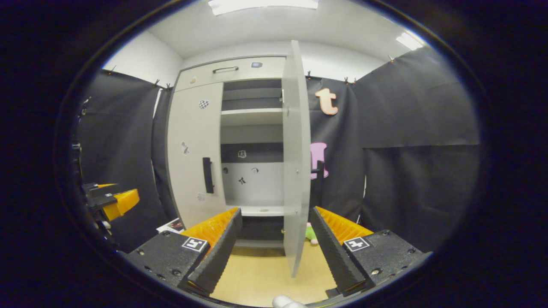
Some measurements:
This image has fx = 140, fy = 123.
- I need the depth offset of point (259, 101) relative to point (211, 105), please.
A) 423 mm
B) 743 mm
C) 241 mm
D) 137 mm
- C
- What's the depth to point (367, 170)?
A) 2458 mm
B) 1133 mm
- B
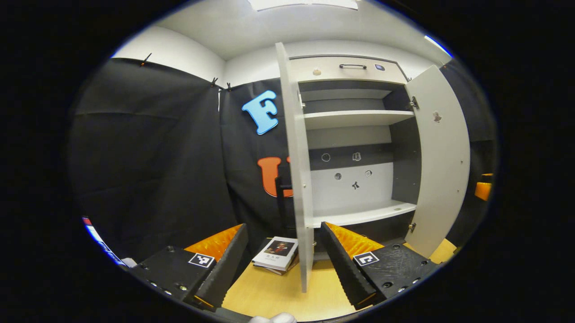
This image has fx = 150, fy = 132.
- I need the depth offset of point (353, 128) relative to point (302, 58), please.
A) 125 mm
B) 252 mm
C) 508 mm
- B
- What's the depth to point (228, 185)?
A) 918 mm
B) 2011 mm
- A
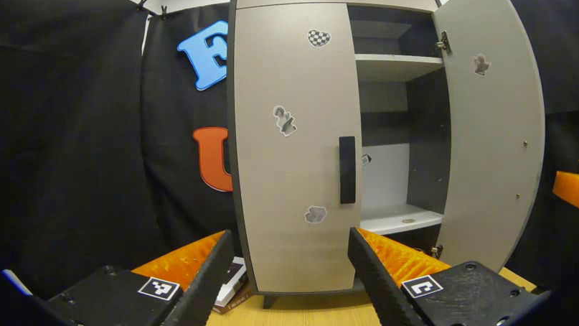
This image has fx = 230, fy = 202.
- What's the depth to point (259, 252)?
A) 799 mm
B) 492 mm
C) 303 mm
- B
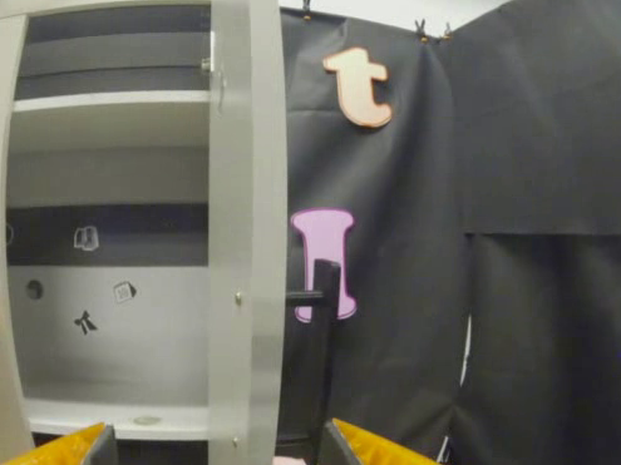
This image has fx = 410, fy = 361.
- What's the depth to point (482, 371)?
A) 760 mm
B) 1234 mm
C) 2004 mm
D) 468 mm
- B
